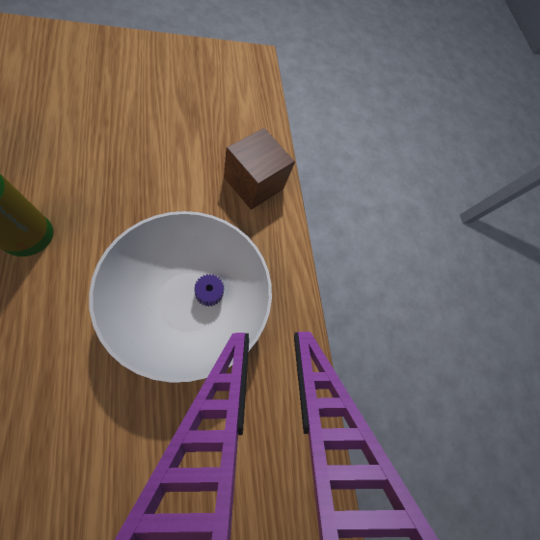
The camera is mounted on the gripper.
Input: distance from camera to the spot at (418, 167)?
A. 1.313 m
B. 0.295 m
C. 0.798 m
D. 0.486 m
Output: A. 1.313 m
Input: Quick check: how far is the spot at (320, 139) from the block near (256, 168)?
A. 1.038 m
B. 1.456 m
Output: A. 1.038 m
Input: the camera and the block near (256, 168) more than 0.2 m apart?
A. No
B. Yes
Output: B. Yes
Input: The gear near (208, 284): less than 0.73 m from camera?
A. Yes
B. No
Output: A. Yes
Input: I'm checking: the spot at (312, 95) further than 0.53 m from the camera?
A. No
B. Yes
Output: B. Yes
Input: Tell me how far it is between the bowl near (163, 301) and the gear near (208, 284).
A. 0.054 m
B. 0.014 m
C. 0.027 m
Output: A. 0.054 m
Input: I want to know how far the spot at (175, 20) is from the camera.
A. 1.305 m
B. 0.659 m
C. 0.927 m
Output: A. 1.305 m
